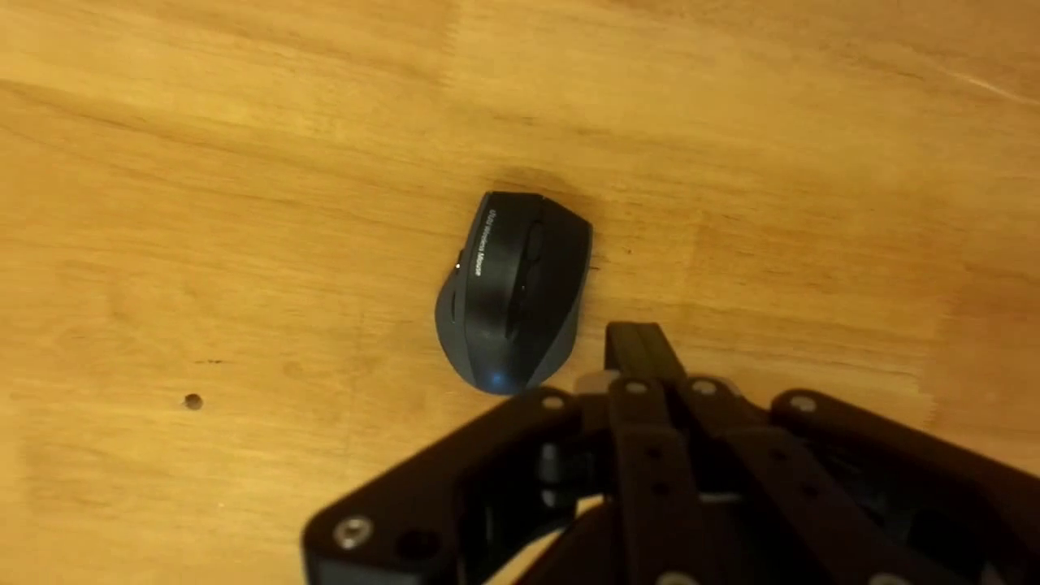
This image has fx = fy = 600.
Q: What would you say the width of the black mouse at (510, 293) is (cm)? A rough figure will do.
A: 6 centimeters.
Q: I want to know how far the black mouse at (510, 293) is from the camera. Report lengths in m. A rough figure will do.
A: 0.26 meters.
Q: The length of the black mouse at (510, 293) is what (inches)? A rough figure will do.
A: 4 inches.
